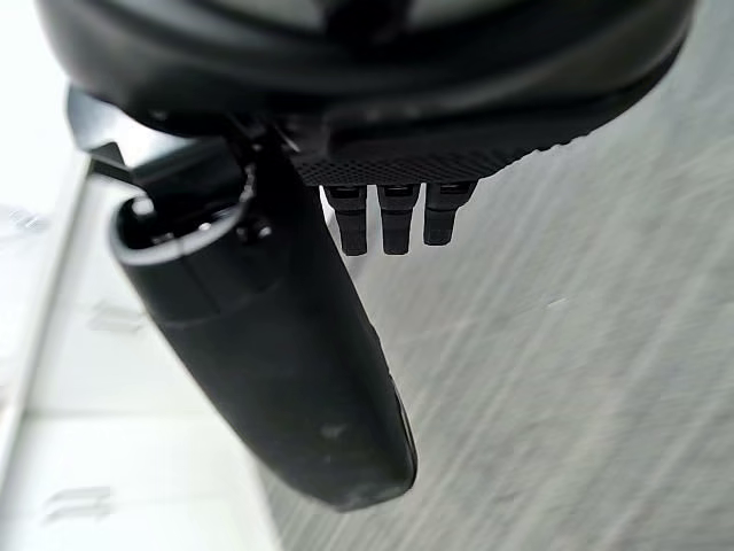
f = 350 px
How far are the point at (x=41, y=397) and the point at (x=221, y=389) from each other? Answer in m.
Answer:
~1.516 m
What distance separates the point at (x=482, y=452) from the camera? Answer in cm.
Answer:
It's 73.6 cm away.
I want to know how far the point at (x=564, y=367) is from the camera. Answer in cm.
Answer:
That's 66.1 cm.
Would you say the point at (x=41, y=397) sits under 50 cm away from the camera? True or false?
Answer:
False
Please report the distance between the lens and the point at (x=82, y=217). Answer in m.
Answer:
Its depth is about 0.969 m.
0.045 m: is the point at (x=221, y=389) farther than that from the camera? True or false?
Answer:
True
